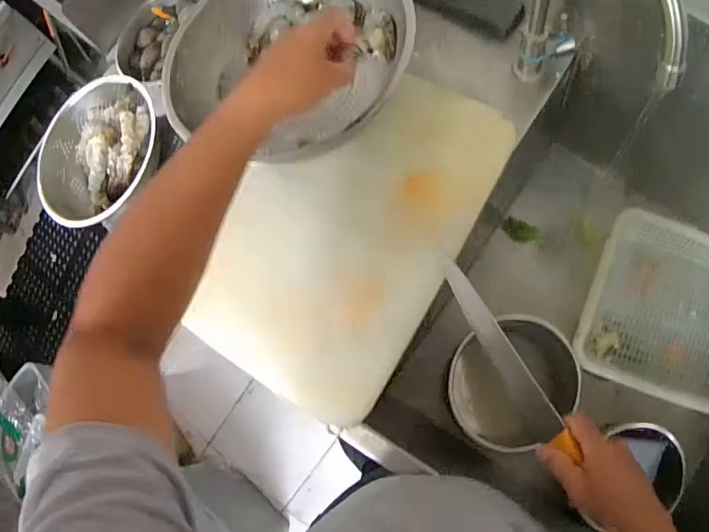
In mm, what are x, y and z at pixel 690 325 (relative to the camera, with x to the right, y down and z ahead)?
(545, 115, 684)

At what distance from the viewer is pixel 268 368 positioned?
1.775ft

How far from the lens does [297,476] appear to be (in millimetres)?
1370

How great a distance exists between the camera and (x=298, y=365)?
0.535 metres

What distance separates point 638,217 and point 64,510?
84.8 cm

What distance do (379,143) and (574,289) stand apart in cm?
40.7

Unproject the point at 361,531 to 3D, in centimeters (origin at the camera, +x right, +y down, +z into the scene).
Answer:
(0.1, 20.8, 35.1)

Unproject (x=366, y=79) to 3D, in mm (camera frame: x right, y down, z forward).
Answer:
(12, -214, 548)

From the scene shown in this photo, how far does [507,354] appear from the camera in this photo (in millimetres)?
452

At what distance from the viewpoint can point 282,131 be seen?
21.30 inches

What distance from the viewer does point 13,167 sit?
5.240 feet

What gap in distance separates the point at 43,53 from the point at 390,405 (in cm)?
149.3

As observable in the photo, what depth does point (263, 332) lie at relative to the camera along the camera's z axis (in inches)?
21.68

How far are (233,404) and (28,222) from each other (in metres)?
1.172

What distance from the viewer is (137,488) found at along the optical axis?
22.1 cm

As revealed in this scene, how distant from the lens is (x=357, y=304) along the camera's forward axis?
535 mm

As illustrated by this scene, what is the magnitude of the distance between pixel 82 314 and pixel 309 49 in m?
0.259
